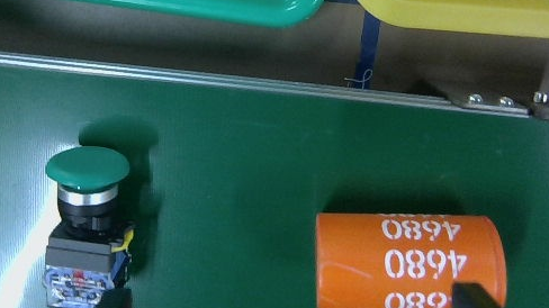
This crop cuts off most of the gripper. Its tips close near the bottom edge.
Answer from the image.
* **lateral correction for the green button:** Left: 3.5 inches
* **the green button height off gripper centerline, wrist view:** Up: 0.8 inches
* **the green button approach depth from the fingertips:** 3.4 inches
